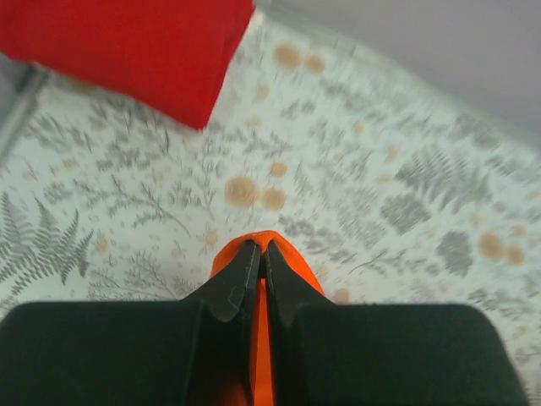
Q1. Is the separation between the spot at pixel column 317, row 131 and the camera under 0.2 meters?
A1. no

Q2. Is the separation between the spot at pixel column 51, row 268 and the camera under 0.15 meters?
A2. no

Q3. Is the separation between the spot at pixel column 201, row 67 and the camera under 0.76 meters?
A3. yes

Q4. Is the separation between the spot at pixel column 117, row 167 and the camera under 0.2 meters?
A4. no

